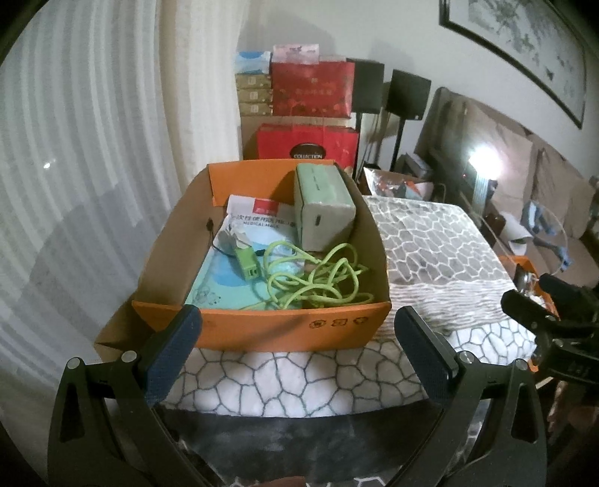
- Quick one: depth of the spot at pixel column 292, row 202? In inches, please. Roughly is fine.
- 17 in.
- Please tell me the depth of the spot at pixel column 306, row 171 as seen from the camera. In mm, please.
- 363 mm.
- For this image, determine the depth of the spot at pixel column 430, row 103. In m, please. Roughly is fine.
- 0.97 m.
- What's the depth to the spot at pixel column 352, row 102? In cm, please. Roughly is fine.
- 77 cm.
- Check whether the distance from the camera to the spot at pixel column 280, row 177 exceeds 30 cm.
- Yes.
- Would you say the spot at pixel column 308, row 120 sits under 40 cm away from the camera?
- No.
